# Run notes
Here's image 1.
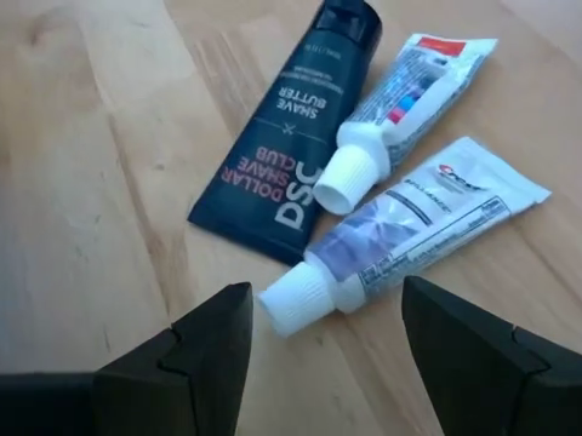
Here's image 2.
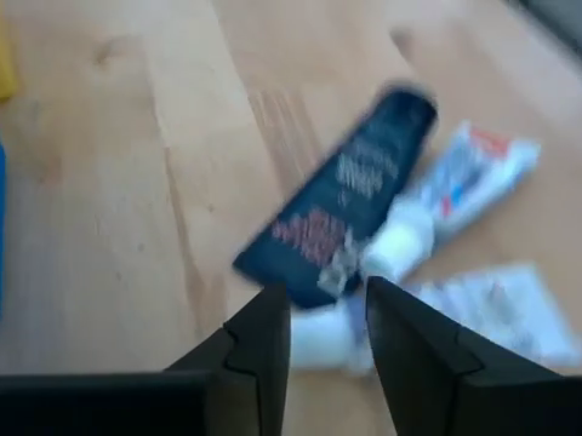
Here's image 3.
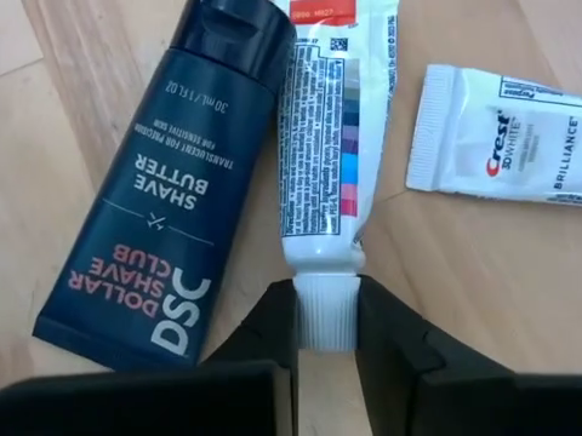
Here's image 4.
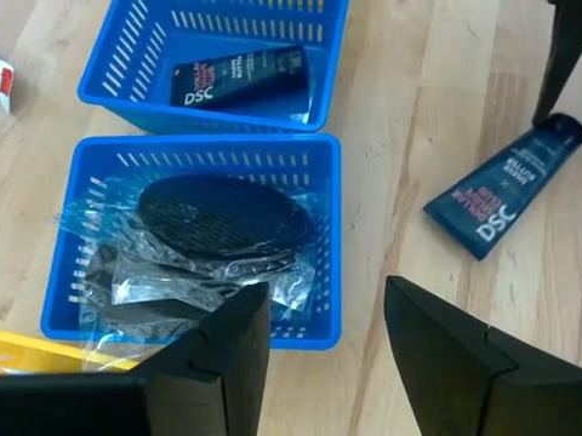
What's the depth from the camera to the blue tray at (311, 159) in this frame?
~22.6 centimeters
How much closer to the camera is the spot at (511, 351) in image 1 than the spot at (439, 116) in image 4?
21.0 centimeters
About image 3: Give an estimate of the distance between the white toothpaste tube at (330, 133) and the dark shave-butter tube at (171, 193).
~4.0 centimeters
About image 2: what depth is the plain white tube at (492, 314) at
~13.5 centimeters
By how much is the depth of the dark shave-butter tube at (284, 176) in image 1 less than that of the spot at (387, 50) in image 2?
8.6 centimeters
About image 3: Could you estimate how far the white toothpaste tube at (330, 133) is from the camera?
~9.3 centimeters
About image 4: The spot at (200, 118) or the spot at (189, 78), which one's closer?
the spot at (200, 118)
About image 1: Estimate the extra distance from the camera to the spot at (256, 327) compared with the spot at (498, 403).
~6.3 centimeters
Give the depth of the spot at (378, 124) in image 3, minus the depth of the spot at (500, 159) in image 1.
-4.5 centimeters
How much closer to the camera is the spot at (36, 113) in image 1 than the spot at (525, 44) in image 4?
10.0 centimeters
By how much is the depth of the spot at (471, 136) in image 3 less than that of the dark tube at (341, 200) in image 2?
4.3 centimeters
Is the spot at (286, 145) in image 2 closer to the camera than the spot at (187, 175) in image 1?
no
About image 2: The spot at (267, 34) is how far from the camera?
~23.5 centimeters
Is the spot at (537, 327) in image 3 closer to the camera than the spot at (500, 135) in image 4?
yes
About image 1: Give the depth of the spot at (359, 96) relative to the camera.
~14.9 centimeters
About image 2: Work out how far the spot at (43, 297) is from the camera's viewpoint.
~14.6 centimeters
